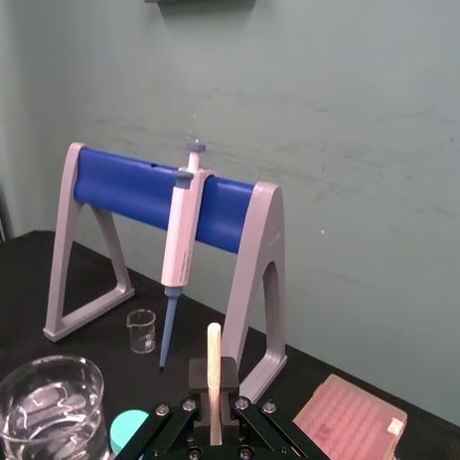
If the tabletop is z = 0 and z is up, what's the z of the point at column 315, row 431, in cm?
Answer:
5.2
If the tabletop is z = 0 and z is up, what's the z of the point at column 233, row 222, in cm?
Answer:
23.0
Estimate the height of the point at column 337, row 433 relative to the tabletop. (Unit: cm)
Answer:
5.1
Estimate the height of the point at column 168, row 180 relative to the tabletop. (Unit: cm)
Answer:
25.6
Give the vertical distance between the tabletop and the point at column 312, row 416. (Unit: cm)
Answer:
5.2
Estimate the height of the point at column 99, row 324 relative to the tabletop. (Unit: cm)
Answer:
0.0
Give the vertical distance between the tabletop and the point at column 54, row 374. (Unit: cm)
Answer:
10.2
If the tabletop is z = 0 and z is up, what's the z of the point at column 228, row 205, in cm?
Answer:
24.6
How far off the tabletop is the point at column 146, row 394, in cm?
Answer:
0.0
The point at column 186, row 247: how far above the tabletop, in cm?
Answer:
20.4
